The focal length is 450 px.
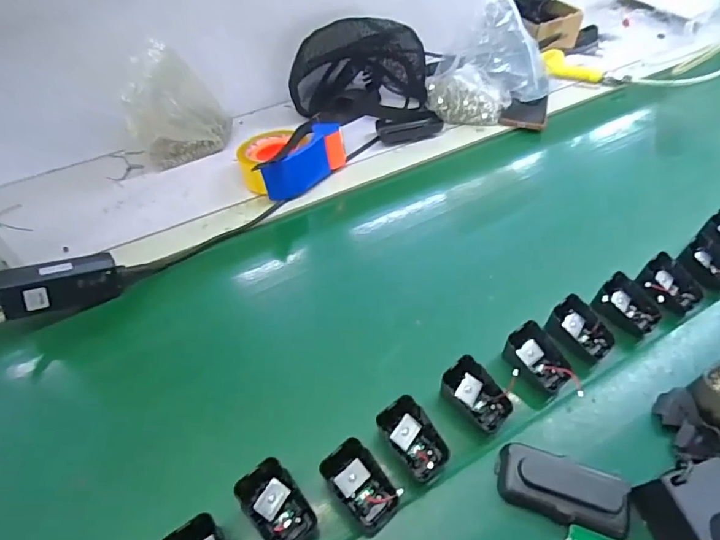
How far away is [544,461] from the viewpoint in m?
0.394

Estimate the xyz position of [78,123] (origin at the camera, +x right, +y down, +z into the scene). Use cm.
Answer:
(-37.5, -19.6, 60.6)

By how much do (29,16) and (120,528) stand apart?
0.626 metres

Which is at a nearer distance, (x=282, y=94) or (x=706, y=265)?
(x=706, y=265)

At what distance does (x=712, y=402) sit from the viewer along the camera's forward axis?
0.427 meters

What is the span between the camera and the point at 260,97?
86.3 centimetres

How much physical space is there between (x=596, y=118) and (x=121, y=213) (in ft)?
2.680

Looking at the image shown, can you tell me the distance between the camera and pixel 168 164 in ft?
2.414

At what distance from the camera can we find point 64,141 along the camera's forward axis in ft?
1.931

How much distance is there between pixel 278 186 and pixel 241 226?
76 millimetres

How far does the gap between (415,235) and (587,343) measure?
30.9 centimetres

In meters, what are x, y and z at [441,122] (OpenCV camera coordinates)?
(0.139, -0.251, 0.772)

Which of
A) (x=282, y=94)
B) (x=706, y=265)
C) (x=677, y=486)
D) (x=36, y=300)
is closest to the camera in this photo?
(x=677, y=486)

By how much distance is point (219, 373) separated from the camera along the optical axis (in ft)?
2.082

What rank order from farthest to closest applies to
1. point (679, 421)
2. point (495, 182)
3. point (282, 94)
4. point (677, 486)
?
point (282, 94)
point (495, 182)
point (679, 421)
point (677, 486)

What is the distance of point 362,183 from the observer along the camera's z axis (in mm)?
730

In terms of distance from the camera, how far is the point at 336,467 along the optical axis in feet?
1.275

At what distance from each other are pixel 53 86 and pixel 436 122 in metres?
0.555

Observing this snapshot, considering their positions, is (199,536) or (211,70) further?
(211,70)

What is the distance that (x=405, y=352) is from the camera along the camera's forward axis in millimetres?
514

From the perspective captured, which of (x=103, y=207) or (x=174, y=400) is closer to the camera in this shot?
(x=174, y=400)

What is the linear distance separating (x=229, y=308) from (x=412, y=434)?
346 mm

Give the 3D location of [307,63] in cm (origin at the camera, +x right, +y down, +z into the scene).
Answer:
(-8.8, -34.5, 75.9)
